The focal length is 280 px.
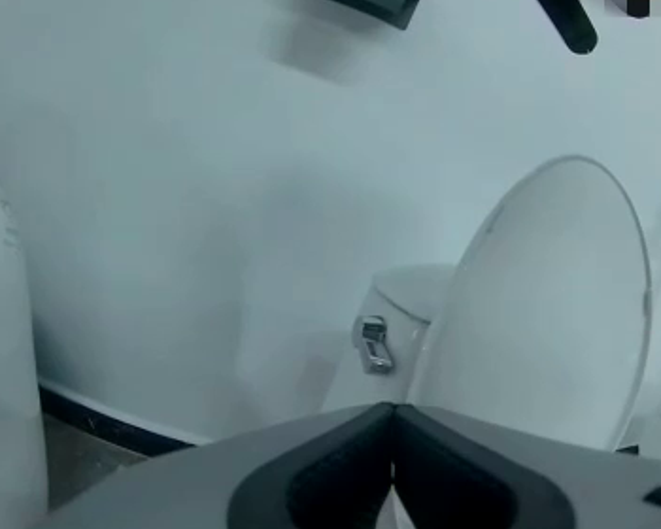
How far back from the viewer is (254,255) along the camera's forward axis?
48.7 centimetres

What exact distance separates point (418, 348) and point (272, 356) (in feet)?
1.24

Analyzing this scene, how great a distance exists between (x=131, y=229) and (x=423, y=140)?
1.747 feet

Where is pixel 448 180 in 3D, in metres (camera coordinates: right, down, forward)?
(0.204, -0.151, 0.462)

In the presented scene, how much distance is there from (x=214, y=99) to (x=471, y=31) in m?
0.47

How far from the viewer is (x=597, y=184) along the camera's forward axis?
22.3 centimetres

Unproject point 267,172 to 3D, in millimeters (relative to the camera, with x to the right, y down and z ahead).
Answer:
(-105, -148, 457)

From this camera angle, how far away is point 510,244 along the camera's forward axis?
21.1 cm

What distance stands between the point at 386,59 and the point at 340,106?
4.56 inches

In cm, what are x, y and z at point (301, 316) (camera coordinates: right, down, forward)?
(-5.4, 9.3, 51.3)

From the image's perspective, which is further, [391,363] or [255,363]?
[255,363]

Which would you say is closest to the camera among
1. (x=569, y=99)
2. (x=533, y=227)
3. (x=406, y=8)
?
(x=533, y=227)

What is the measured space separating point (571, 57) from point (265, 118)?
648mm

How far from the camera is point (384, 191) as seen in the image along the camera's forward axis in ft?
1.53

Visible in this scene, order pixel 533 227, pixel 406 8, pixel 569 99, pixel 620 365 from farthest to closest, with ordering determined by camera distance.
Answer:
pixel 569 99 → pixel 406 8 → pixel 620 365 → pixel 533 227

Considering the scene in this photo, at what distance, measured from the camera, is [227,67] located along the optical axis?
41.5 cm

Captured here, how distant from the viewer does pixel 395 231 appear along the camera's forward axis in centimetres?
48.1

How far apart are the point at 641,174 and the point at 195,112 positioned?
1.03 metres

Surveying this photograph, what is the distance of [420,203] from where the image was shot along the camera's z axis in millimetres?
471

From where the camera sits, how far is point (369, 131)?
1.453 ft

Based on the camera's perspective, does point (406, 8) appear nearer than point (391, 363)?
No

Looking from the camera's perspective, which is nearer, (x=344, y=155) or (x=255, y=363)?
(x=344, y=155)

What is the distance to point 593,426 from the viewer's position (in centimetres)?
23.7
